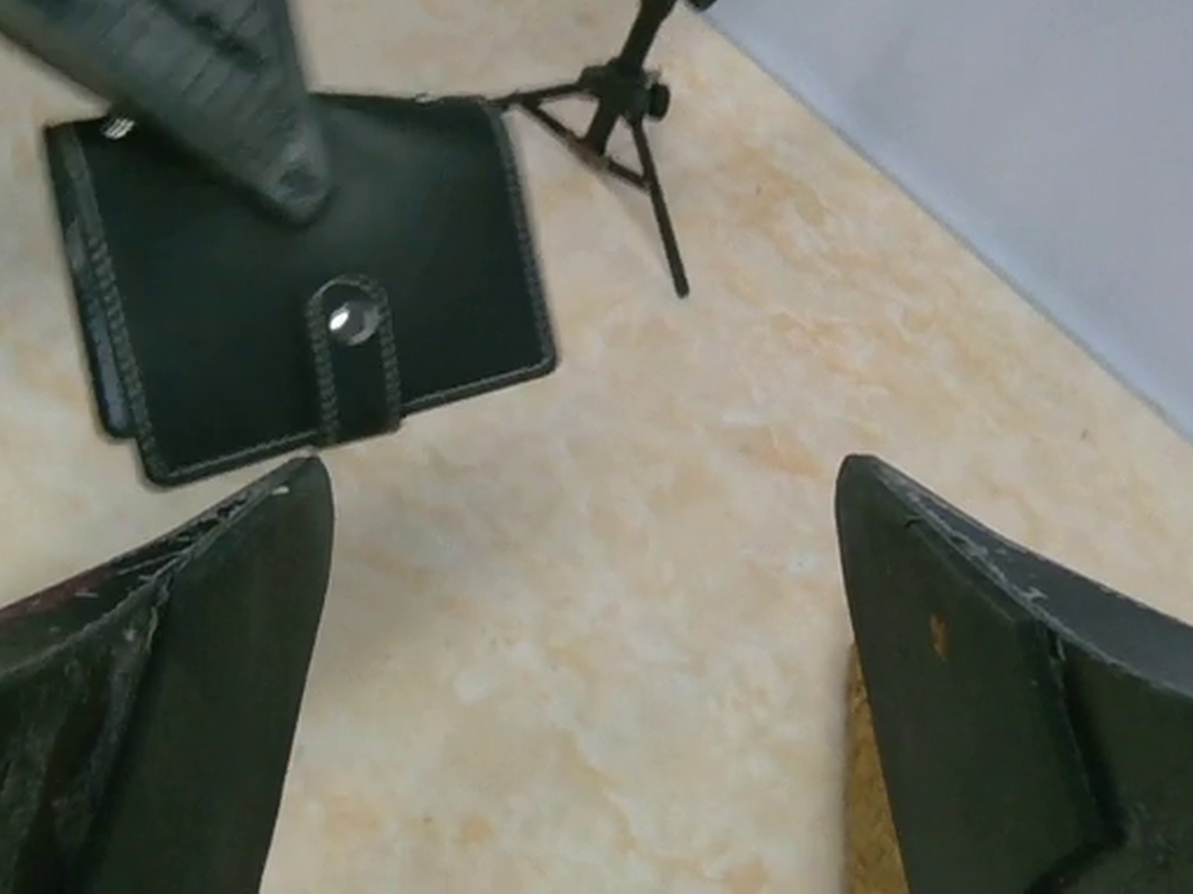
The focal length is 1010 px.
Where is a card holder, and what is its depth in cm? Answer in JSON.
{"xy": [278, 334], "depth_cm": 22.9}
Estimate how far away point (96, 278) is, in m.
0.21
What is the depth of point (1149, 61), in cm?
58.6
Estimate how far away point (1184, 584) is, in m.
0.58
